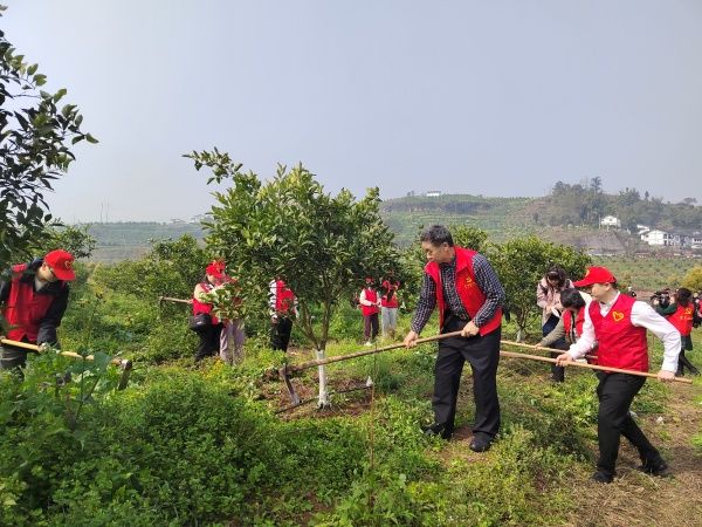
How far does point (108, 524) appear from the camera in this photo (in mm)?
2830

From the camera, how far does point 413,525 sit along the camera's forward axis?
3742 millimetres

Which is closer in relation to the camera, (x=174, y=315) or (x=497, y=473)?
(x=497, y=473)

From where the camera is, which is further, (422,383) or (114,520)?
(422,383)

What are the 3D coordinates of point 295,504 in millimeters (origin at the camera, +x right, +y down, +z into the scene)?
(-405, 1754, 3904)

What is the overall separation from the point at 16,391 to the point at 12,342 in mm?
1570

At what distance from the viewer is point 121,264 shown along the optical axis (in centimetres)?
2495

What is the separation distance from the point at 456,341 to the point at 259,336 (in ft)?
8.01

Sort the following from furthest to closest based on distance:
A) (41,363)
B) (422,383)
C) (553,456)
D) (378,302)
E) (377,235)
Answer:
(378,302) → (422,383) → (377,235) → (553,456) → (41,363)

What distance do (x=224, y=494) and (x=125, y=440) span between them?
0.81 metres

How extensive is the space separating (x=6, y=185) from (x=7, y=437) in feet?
6.30

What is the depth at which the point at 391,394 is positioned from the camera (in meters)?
6.50

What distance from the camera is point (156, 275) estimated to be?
1274 cm

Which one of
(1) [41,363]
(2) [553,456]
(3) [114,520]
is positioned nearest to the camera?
(3) [114,520]

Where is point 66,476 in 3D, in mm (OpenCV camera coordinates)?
(-1801, 1342, 3383)

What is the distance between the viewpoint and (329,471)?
4324 millimetres

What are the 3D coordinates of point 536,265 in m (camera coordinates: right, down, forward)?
(3.65, 0.03, 10.54)

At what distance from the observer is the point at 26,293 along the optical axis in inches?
219

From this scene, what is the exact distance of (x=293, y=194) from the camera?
220 inches

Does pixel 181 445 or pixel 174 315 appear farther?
pixel 174 315

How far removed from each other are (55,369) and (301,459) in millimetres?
2027

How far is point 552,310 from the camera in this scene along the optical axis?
858cm

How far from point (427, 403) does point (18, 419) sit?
12.6ft
